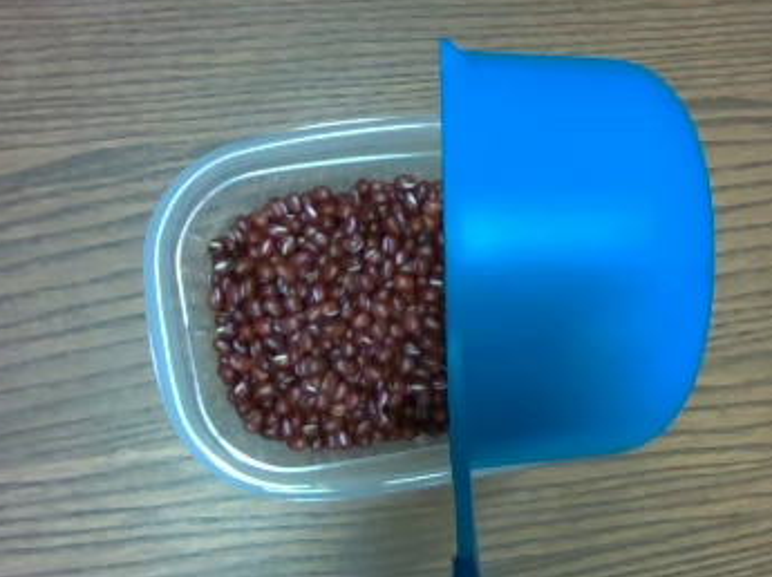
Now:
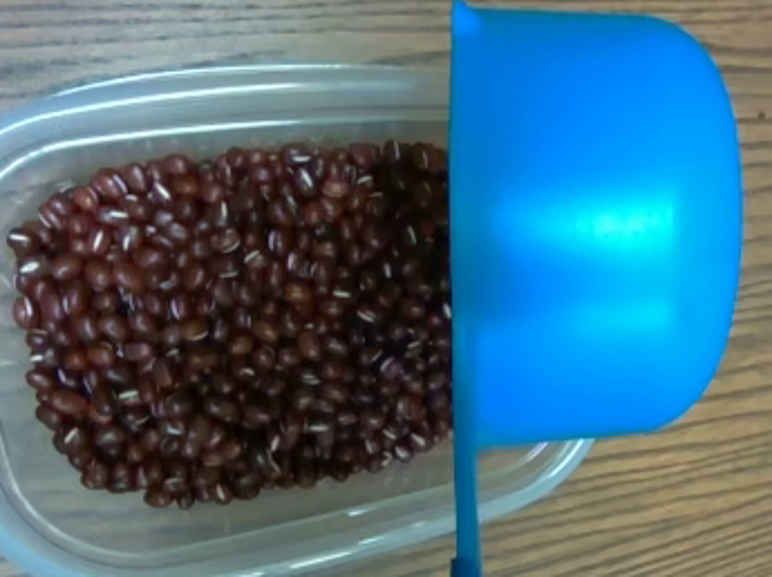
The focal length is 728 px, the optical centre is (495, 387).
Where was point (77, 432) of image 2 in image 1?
[243, 386]
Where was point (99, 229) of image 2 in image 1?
[267, 239]
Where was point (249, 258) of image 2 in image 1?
[368, 255]
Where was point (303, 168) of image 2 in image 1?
[409, 192]
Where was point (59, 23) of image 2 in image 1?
[248, 113]
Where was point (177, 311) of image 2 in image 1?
[317, 296]
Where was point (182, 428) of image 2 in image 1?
[317, 384]
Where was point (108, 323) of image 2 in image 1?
[270, 304]
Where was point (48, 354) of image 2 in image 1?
[228, 327]
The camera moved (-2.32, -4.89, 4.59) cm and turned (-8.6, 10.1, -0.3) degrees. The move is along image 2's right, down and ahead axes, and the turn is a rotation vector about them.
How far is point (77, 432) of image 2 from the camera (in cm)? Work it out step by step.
In image 1: (243, 386)
Lens distortion: small
Corrected for the turn = (243, 386) rotated by (8.6, -10.1, 0.3) degrees = (84, 269)
Shift in y = 269 − 432 = -163 px
Pixels from centre = 269 − 387 = -118 px
Depth = (focal length × move down − pixels from centre × move ahead) ÷ shift = (728 × (-4.89) − (-118) × 4.59) ÷ (-163) = (-3559.92 − (-541.62)) ÷ (-163) = -3018.3 ÷ (-163) = 18.5 cm
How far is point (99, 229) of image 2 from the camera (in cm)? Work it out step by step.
In image 1: (267, 239)
Lens distortion: small
Corrected for the turn = (267, 239) rotated by (8.6, -10.1, 0.3) degrees = (103, 102)
Shift in y = 102 − 229 = -127 px
Pixels from centre = 102 − 387 = -285 px
Depth = (focal length × move down − pixels from centre × move ahead) ÷ shift = (728 × (-4.89) − (-285) × 4.59) ÷ (-127) = (-3559.92 − (-1308.15)) ÷ (-127) = -2251.77 ÷ (-127) = 17.7 cm
